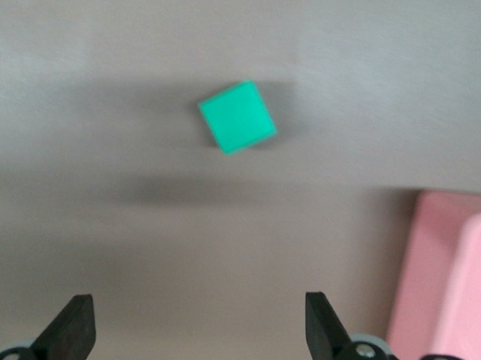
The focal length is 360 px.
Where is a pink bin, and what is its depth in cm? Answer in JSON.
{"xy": [457, 295], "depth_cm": 26.3}
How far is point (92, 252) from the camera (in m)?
0.402
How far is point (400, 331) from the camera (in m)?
0.343
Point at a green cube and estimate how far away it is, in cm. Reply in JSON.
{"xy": [236, 116], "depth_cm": 30.0}
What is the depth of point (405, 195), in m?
0.346
